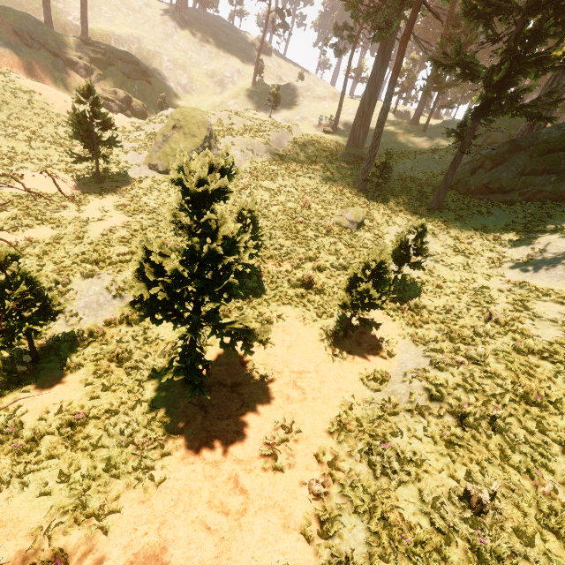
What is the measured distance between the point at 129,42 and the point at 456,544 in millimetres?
69088

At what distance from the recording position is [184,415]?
730 cm

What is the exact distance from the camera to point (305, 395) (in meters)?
8.19

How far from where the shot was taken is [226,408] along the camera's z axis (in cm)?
759

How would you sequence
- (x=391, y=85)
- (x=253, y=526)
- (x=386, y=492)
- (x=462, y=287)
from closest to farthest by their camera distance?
(x=253, y=526), (x=386, y=492), (x=462, y=287), (x=391, y=85)

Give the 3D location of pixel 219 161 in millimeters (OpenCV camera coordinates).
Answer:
(-1162, -2234, 5199)

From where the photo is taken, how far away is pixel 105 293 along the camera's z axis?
10336mm

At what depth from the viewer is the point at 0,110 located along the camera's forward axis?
21.9 m

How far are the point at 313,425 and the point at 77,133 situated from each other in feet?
71.6

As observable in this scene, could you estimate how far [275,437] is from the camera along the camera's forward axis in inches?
274

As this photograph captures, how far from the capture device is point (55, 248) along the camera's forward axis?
12.2m

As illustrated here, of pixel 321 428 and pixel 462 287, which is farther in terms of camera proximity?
pixel 462 287

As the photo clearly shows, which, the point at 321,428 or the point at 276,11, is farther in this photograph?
the point at 276,11

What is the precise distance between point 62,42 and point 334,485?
5229cm

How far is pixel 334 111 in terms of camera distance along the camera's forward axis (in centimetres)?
4488

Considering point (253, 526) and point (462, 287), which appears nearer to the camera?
point (253, 526)

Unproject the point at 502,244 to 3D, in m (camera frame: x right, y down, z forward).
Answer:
(12.41, -2.16, 15.92)

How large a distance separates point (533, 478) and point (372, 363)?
4521 millimetres

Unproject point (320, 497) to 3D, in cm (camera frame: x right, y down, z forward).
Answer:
(81, 454, 597)

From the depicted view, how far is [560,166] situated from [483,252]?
10555mm

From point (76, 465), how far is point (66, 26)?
66227 millimetres

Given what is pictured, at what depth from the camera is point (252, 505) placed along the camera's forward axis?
5.79 m

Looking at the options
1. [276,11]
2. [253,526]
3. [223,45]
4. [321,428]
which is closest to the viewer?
[253,526]
